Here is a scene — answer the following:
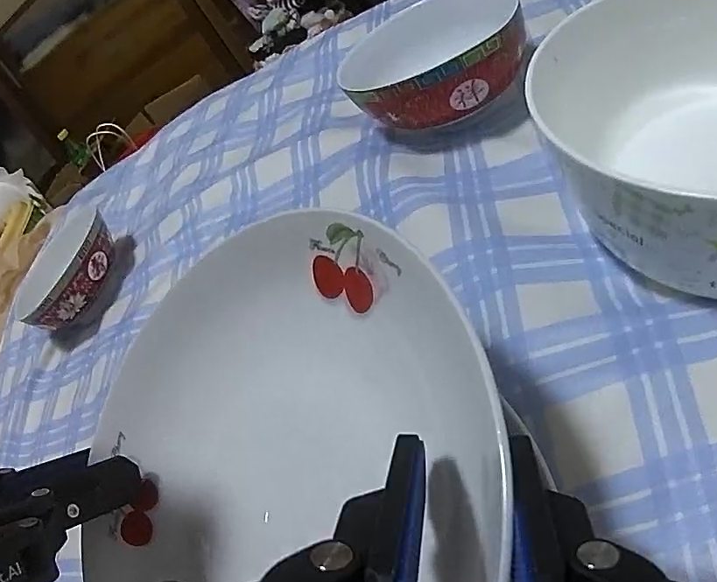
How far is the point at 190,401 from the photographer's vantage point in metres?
0.211

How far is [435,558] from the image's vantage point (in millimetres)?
127

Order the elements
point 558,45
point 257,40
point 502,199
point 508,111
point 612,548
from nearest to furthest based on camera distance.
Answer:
point 612,548 < point 558,45 < point 502,199 < point 508,111 < point 257,40

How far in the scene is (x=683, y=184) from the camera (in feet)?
0.636

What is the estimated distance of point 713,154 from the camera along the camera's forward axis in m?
0.193

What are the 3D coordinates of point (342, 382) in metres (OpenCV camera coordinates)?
(-0.006, 0.030, 0.176)

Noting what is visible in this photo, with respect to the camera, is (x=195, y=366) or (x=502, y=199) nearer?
(x=195, y=366)

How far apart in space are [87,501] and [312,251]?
12.2cm

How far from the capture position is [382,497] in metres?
0.094

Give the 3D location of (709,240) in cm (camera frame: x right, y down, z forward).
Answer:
(9.7, -1.5, 12.8)

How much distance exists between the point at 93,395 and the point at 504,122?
0.312 meters

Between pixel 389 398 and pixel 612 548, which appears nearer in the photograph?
pixel 612 548

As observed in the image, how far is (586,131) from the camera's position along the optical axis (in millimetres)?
211

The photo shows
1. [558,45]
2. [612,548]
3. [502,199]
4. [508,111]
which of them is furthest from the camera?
[508,111]

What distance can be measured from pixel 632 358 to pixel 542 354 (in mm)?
32

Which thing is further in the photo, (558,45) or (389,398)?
(558,45)

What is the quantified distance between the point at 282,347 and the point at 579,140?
0.478ft

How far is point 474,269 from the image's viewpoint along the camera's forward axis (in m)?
0.213

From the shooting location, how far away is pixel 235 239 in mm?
197

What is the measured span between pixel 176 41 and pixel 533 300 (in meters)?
1.534

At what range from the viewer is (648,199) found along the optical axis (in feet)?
0.429

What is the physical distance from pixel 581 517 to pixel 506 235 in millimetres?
154

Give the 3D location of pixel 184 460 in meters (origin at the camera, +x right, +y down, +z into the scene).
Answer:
(-0.072, 0.066, 0.203)
